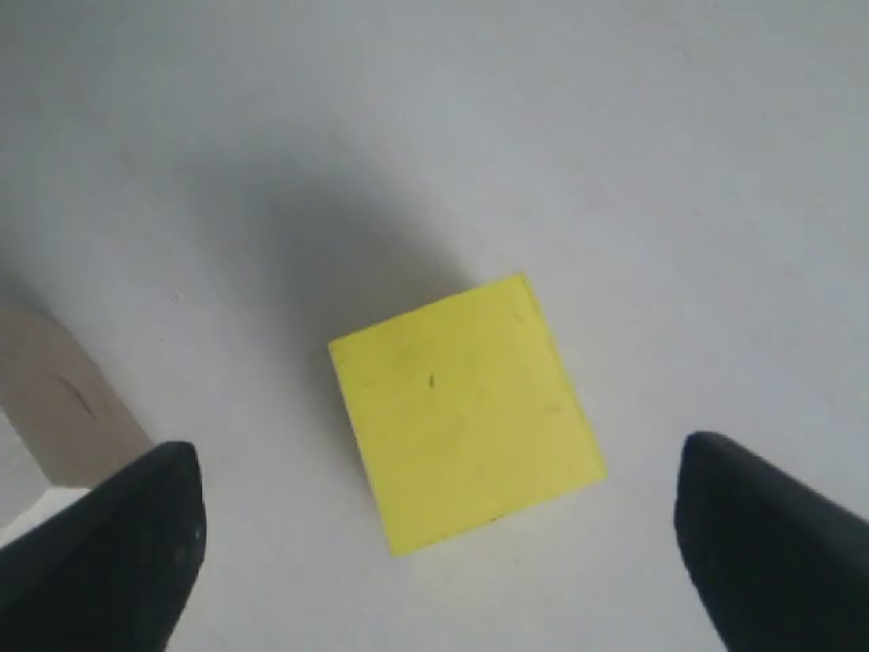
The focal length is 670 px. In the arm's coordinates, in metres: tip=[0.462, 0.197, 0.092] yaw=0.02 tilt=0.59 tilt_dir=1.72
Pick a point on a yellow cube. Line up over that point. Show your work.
Yellow cube: at (471, 428)
Spot straight below the gripper: (452, 476)
Gap right in the picture ≈ 0.005 m
Gap up in the picture ≈ 0.013 m
Picture right, in the arm's axes = (cos(yaw), sin(yaw)) = (cos(0.02), sin(0.02)) = (1.000, 0.020)
Picture up, in the arm's axes = (-sin(yaw), cos(yaw)) = (-0.020, 1.000)
Move = gap right · picture right + gap up · picture up = 0.005 · (1.000, 0.020) + 0.013 · (-0.020, 1.000) = (0.005, 0.013) m
Target = tip + move = (0.462, 0.197) + (0.005, 0.013) = (0.467, 0.210) m
Length of the move = √(0.005² + 0.013²) = 0.014 m
Lined up before moving (within 0.02 m)? 0.014 < 0.02, so yes
